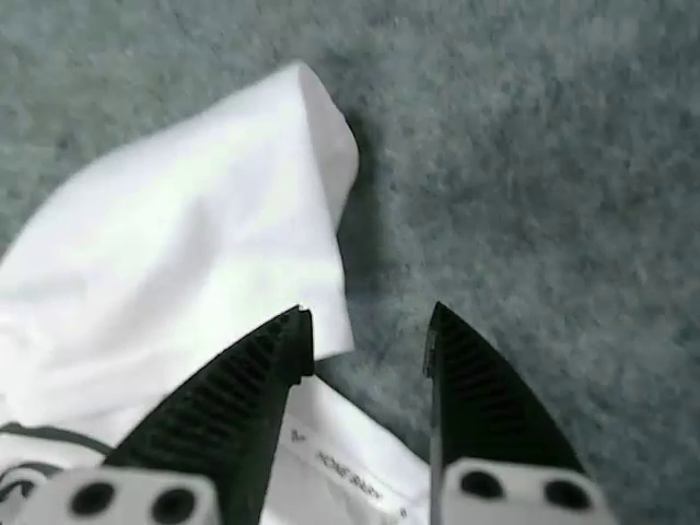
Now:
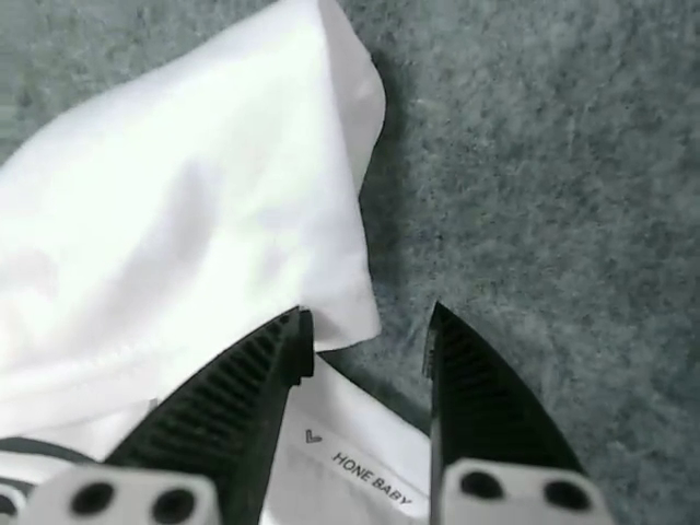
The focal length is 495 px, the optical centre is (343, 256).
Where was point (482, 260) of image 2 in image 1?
[441, 284]
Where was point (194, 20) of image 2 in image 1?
[206, 84]
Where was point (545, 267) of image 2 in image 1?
[493, 291]
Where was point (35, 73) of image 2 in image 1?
[72, 123]
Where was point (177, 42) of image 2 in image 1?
[191, 101]
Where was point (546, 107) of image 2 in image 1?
[489, 159]
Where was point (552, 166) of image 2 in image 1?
[496, 207]
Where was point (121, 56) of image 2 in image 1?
[146, 111]
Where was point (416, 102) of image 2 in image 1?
[384, 153]
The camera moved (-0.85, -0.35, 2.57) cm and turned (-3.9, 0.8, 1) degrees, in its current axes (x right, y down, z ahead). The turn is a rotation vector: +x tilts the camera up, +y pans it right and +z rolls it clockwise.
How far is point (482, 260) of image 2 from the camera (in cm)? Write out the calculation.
In image 1: (441, 284)
Lens distortion: small
Without the rotation = (441, 284) rotated by (3.9, -0.8, -1) degrees = (434, 249)
Disparity in x = 434 - 482 = -48 px
Pixels from centre = 434 - 343 = 91 px
Depth = (focal length * move right - pixels from centre * move ahead) / disparity = (495 * (-0.85) - 91 * 2.57) / (-48) = (-420.75 - 233.87) / (-48) = -654.62 / (-48) = 13.6 cm
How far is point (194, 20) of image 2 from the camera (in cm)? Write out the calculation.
In image 1: (206, 84)
Lens distortion: small
Without the rotation = (206, 84) rotated by (3.9, -0.8, -1) degrees = (191, 47)
Disparity in y = 47 - 20 = 27 px
Pixels from centre = 47 - 256 = -209 px
Depth = (focal length * move down - pixels from centre * move ahead) / disparity = (495 * (-0.35) - (-209) * 2.57) / 27 = (-173.25 - (-537.13)) / 27 = 363.88 / 27 = 13.5 cm
